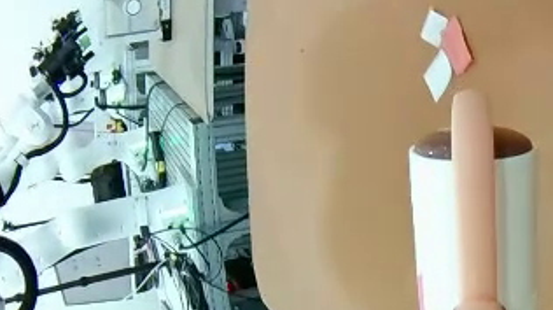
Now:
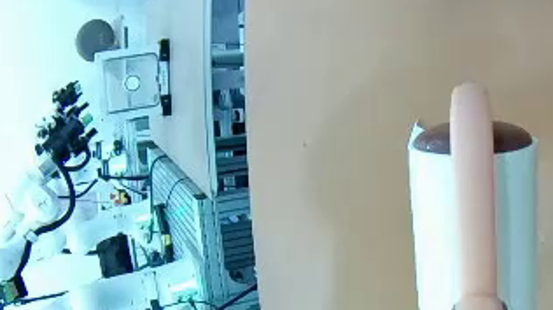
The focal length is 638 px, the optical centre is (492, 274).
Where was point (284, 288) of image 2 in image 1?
[277, 207]
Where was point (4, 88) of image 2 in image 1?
[3, 16]
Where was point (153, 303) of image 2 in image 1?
[143, 230]
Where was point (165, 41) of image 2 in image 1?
out of view
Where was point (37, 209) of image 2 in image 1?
[30, 132]
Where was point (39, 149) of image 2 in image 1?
[33, 71]
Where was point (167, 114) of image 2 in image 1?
[166, 39]
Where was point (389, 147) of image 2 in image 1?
[399, 49]
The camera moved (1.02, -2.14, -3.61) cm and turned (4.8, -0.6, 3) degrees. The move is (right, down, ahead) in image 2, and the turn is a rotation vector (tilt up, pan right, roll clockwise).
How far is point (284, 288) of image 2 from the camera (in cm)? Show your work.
In image 1: (277, 207)
Lens distortion: too large to triangulate
Depth ≈ 72.7 cm
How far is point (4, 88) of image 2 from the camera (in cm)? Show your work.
In image 1: (3, 16)
Lens distortion: too large to triangulate
Depth ≈ 324.8 cm
